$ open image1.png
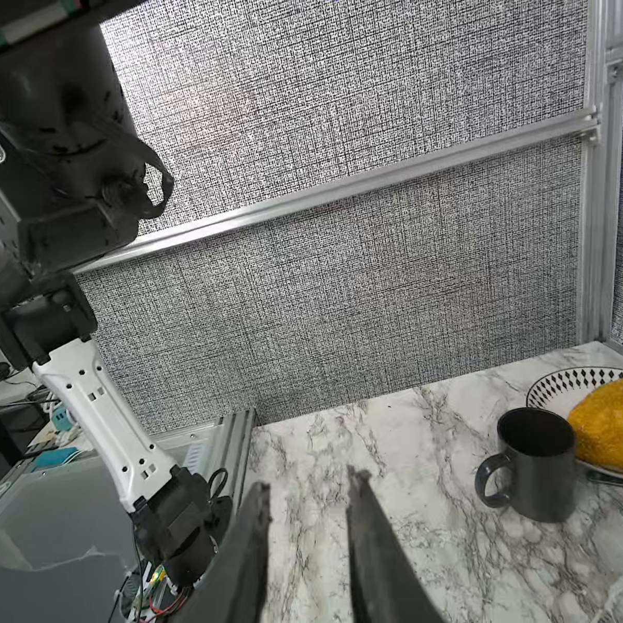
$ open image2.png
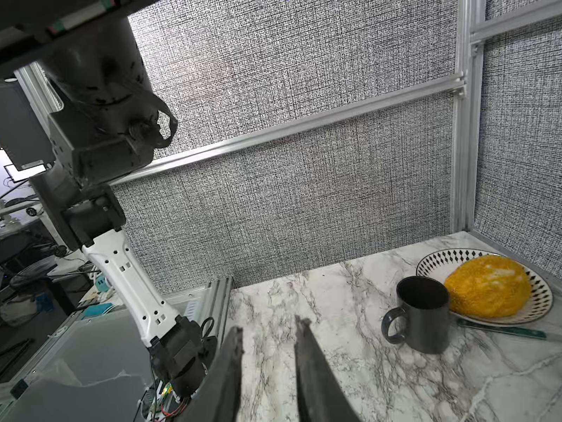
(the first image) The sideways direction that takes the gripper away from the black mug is left.
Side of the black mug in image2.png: right.
